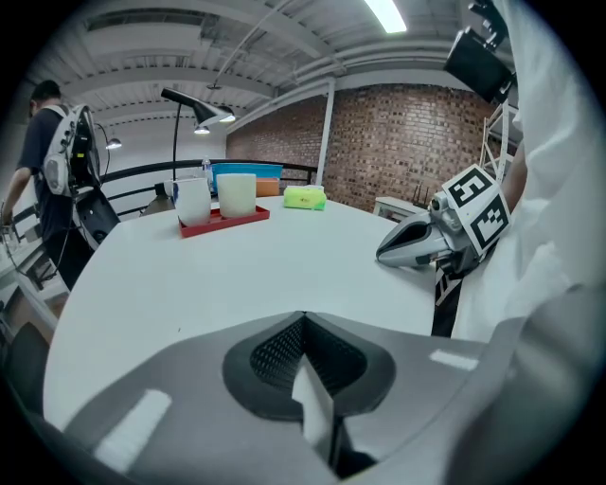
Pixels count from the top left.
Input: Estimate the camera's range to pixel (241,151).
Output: 4.26 m
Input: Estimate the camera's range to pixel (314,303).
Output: 0.14 m
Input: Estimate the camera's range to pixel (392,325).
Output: 0.12 m
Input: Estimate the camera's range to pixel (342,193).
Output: 2.25 m
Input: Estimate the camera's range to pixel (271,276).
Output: 0.17 m
